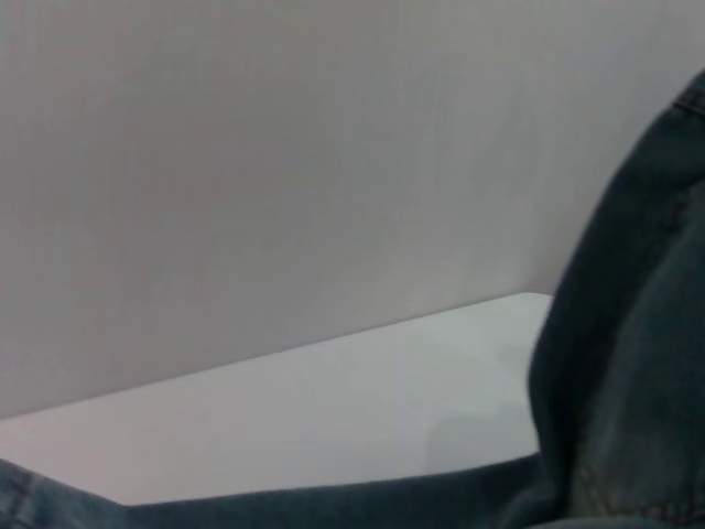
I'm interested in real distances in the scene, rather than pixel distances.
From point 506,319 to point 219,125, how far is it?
36.8cm

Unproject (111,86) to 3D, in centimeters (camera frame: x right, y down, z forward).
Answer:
(-10.9, -8.5, 31.6)

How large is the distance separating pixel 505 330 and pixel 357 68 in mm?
294

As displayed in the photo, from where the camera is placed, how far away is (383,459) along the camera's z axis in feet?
1.18

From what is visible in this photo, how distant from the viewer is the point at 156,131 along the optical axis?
0.34 m

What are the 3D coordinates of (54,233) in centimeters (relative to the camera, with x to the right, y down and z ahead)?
(-14.1, -1.7, 32.8)

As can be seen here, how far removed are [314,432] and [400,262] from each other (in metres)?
0.20

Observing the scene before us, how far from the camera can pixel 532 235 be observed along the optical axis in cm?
65.1

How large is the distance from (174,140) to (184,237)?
0.189 feet

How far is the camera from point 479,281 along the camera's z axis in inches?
25.25

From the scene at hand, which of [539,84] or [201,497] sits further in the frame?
[539,84]

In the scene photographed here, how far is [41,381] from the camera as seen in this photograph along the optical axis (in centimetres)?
35.2

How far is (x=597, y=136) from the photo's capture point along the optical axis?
2.125 feet

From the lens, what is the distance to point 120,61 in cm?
31.4

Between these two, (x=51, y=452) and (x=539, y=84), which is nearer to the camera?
(x=51, y=452)

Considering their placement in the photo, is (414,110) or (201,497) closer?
(201,497)

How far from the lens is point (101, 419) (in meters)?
0.36

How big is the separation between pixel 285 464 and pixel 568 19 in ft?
1.31

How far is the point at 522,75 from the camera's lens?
0.52 meters

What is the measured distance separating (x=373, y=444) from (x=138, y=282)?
15.8 centimetres

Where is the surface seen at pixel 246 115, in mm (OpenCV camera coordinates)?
(-55, -84, 372)
